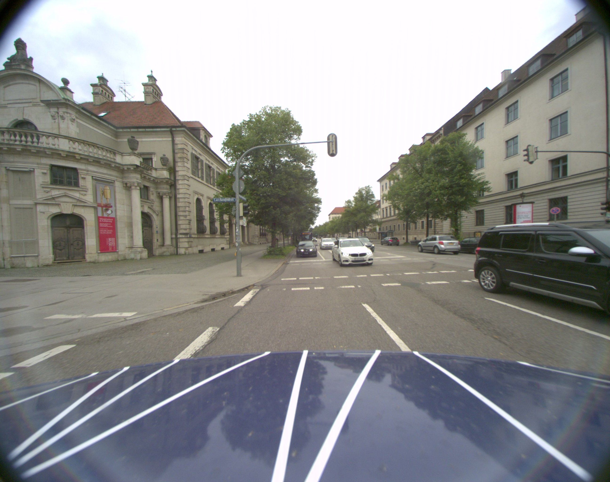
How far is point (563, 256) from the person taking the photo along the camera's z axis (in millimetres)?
3980

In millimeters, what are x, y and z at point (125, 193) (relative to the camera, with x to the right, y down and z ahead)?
(-13953, -3829, 16544)

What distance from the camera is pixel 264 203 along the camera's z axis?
15816 mm

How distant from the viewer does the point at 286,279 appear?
30.6ft

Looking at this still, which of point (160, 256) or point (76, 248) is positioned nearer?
point (76, 248)

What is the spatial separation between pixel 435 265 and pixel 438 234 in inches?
1409

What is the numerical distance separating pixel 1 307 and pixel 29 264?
10685mm

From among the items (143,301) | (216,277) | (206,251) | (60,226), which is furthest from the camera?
(206,251)

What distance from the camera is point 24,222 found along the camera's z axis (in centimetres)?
1285

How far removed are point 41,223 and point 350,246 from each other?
18897 millimetres

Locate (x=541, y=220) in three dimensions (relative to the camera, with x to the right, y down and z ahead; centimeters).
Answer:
(2531, -243, 2301)

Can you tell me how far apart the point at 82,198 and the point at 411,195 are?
103 feet

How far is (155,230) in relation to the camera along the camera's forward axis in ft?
65.3

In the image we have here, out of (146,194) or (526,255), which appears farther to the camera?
(146,194)

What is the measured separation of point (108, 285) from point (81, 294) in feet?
4.48

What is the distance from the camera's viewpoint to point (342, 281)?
820 centimetres

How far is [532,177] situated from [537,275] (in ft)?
97.3

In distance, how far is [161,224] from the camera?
2052 centimetres

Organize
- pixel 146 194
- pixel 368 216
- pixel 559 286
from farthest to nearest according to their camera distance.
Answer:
pixel 368 216 > pixel 146 194 > pixel 559 286

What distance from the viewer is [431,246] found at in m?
18.0

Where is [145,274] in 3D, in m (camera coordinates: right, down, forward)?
(-8.53, 1.62, 11.35)

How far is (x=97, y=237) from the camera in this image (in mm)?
14810
